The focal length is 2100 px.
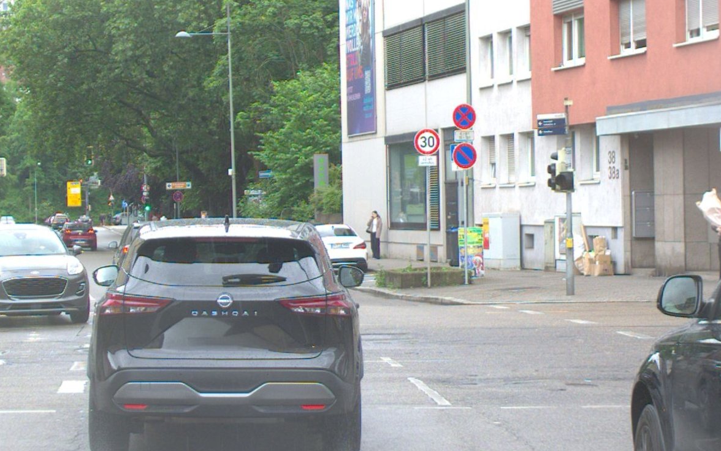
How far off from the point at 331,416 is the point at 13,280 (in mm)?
18901

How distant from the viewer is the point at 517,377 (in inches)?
830

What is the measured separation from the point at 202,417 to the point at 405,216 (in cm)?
5700

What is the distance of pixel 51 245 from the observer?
33341mm

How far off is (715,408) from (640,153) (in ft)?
131

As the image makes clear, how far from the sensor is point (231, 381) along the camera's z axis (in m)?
12.9

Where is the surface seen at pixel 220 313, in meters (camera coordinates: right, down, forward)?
(-0.87, 0.54, 13.02)

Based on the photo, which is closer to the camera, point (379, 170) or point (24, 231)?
point (24, 231)

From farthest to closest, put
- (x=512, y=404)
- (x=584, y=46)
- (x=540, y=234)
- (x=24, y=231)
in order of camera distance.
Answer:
1. (x=540, y=234)
2. (x=584, y=46)
3. (x=24, y=231)
4. (x=512, y=404)

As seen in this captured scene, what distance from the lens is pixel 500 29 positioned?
58548mm

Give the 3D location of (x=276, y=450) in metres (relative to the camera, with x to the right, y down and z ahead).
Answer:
(-0.52, 1.38, 13.01)

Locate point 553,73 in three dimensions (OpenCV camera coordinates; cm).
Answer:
(485, -379, 5304)

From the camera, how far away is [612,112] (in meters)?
49.1

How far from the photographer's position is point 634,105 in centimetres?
4751

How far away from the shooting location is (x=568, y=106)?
5204 centimetres

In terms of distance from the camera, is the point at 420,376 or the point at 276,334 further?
the point at 420,376

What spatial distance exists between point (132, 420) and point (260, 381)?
84 centimetres

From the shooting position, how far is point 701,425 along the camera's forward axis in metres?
9.53

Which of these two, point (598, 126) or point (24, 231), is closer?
point (24, 231)

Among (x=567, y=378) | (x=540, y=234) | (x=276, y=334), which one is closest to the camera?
(x=276, y=334)

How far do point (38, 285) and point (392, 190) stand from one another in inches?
1603

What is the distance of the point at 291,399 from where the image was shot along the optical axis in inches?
511

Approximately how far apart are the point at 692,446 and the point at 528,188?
4708cm
